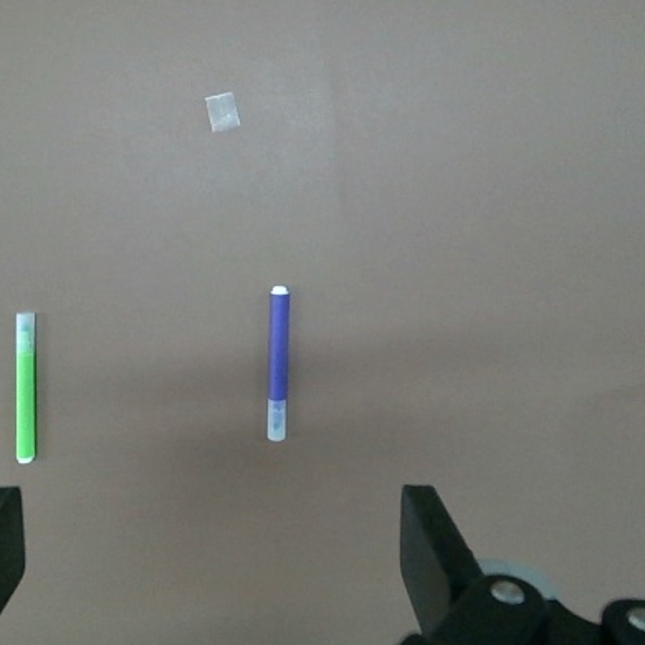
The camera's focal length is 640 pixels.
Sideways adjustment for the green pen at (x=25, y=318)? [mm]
188 mm left
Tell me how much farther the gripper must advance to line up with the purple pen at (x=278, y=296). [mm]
approximately 380 mm
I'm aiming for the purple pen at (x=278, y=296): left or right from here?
right
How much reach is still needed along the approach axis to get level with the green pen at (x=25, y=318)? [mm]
approximately 389 mm
